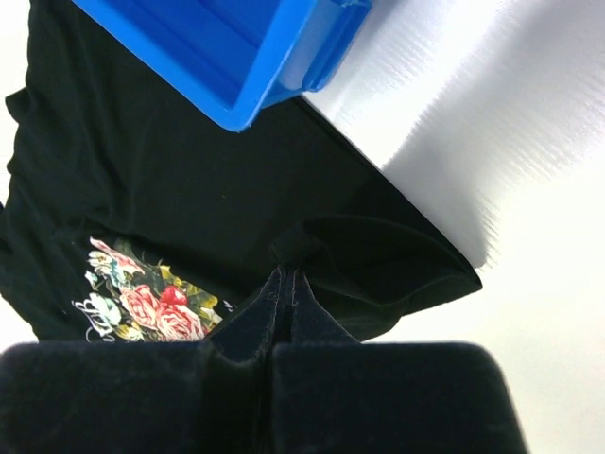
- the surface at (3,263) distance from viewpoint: 50.1 cm.
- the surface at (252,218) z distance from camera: 28.0 cm.
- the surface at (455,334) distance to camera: 25.2 cm.
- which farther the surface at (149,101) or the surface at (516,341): The surface at (149,101).
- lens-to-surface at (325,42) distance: 17.2 cm.
